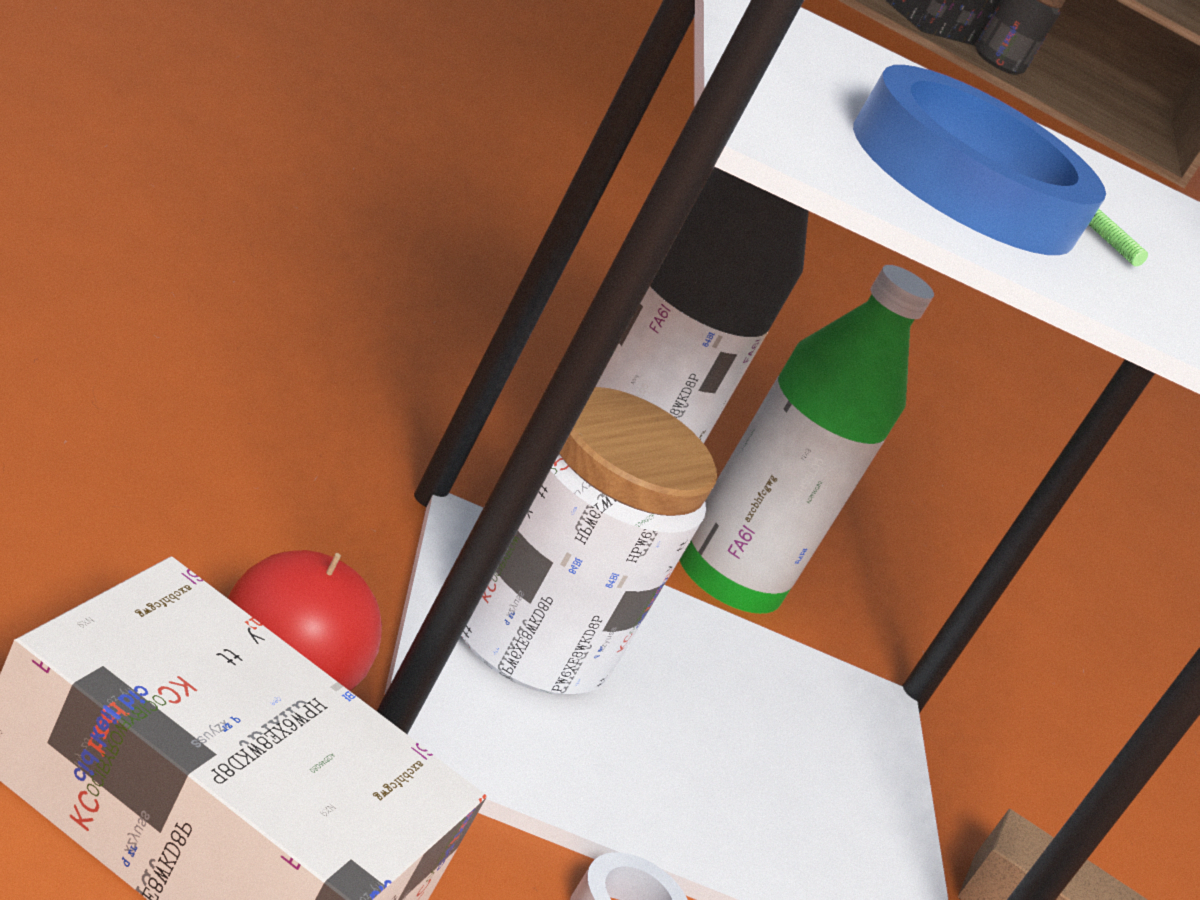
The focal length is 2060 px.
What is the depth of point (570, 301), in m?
1.35
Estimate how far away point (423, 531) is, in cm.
103.5
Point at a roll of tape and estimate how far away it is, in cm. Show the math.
Pixel: (971, 174)
Endpoints: (869, 97), (1087, 224)
Size in the image = sqrt((1087 - 869)^2 + (224 - 97)^2) = 252 px
True size ≈ 9.8 cm
Depth = focal length * true size / size in the image = 2060 * 9.8 / 252 = 80.1 cm
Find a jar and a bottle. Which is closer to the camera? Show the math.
Jar: at (594, 547), depth ≈ 91.4 cm
Bottle: at (807, 449), depth ≈ 107.4 cm
Depths: 91.4 < 107.4
Closer: jar
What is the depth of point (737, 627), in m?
1.09
